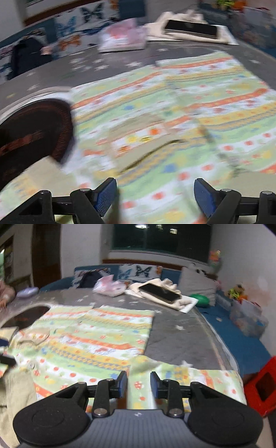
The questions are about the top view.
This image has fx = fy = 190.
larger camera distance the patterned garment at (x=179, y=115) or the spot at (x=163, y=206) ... The patterned garment at (x=179, y=115)
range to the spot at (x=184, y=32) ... 0.496 m
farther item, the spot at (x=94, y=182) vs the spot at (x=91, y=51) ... The spot at (x=91, y=51)
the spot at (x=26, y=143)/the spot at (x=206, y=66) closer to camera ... The spot at (x=26, y=143)
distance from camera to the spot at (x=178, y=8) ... 1.671 m
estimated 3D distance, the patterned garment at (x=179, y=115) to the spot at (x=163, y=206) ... 0.125 m
